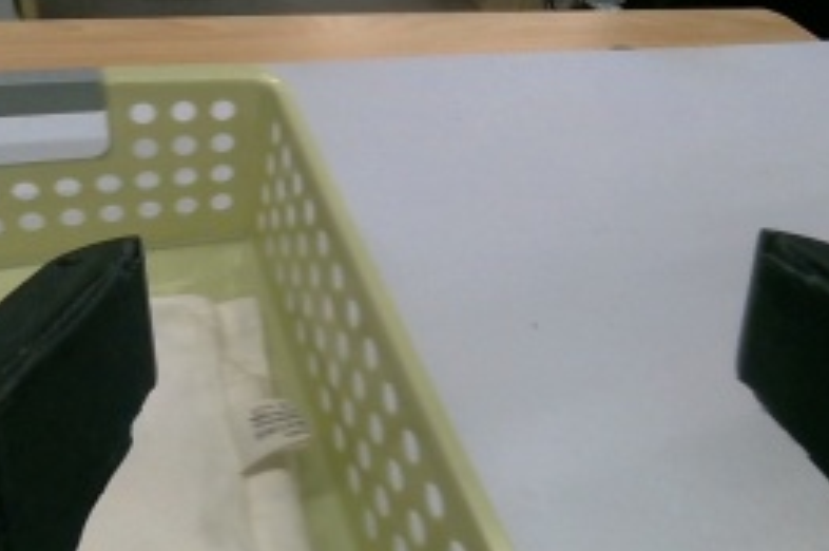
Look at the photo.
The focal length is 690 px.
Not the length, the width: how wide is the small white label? 21 mm
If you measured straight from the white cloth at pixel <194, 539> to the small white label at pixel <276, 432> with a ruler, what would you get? 39 mm
